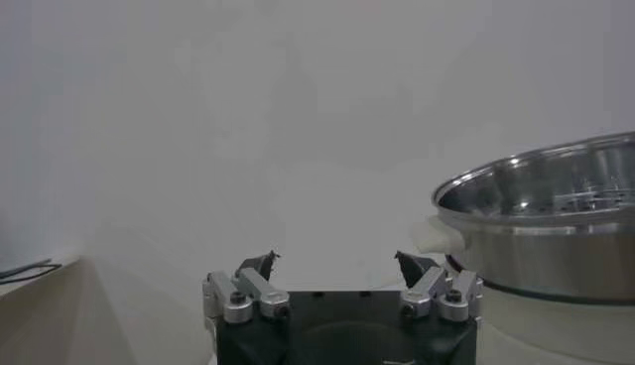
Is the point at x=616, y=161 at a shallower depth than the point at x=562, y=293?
No.

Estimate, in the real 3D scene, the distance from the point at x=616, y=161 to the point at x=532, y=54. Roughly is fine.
298 millimeters.

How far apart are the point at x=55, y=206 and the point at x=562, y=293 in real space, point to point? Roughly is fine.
808 millimeters.

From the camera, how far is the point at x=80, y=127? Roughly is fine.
612 millimeters.

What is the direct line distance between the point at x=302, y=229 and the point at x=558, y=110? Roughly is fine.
552 millimeters.

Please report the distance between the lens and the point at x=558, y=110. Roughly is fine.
625 millimeters.

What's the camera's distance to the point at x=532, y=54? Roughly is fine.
608 millimeters.

